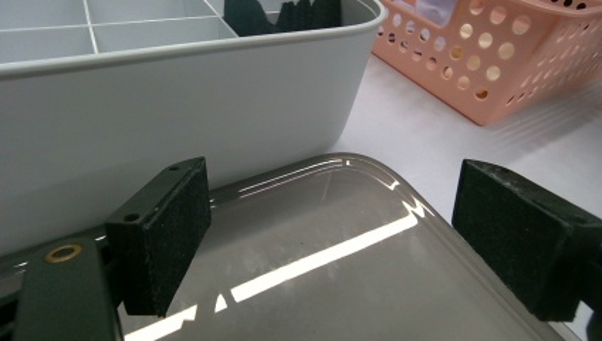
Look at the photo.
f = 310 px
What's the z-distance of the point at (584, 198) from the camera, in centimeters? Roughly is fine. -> ~18 centimeters
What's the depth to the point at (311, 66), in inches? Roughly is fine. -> ~5 inches
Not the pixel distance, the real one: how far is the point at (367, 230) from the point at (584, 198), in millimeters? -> ~145 millimeters
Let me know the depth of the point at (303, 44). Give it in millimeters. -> ~113 millimeters
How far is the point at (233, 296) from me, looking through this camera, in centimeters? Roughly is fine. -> ~12 centimeters
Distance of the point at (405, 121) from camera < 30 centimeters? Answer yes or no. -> yes
